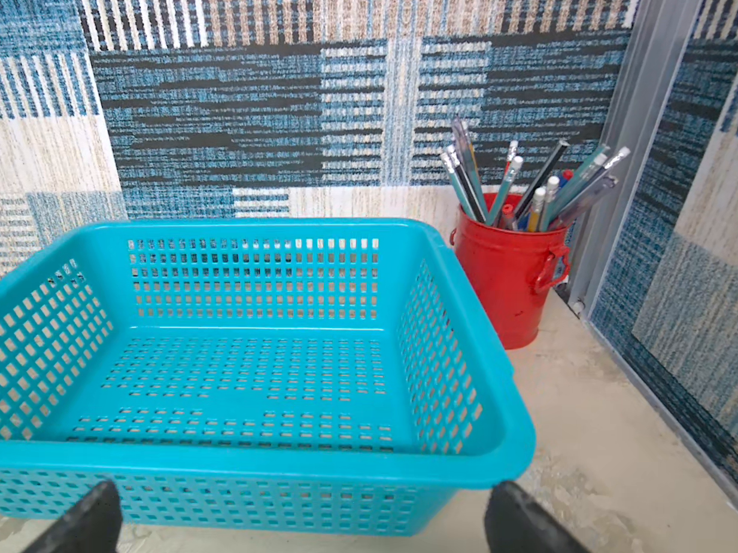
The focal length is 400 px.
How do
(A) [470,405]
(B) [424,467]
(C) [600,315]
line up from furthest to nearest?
(C) [600,315]
(A) [470,405]
(B) [424,467]

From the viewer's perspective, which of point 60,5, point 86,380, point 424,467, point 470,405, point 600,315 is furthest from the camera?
point 600,315

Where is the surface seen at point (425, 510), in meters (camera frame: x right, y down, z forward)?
(0.030, 0.121, 0.230)

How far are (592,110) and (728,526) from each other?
35.6 cm

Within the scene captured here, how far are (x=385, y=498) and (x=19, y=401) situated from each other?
274 mm

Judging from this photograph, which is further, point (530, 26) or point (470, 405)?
point (530, 26)

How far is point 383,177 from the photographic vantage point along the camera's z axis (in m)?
0.49

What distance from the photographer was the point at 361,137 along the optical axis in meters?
0.47

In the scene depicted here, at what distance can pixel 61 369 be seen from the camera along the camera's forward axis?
1.018 feet

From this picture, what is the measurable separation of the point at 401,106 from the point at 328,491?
378mm

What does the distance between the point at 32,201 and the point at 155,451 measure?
474 millimetres

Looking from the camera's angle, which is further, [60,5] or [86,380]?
[60,5]

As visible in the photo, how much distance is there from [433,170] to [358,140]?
93mm

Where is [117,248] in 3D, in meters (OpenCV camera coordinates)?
(-0.255, -0.027, 0.375)

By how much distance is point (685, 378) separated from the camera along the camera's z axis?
1.322 feet

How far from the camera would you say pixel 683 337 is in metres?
0.41

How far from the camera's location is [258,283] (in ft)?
1.33

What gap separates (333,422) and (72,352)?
0.24 meters

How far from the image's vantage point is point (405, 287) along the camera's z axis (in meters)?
0.40

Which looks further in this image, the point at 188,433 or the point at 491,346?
the point at 188,433

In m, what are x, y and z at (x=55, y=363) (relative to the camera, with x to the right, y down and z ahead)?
(-0.265, 0.069, 0.303)

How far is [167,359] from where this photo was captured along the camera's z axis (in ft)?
1.24

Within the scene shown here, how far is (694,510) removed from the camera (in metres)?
0.30
